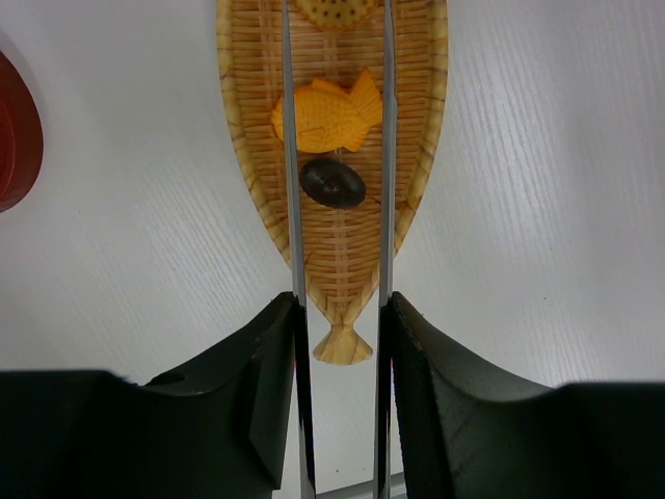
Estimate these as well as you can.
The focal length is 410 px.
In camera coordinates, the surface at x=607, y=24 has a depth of 8.1 inches.
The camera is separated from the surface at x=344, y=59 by 8.0 inches.
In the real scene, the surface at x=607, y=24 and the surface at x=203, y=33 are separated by 8.2 inches, point to point.
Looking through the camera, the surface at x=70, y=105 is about 8.9 inches away.
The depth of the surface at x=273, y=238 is 8.3 inches.
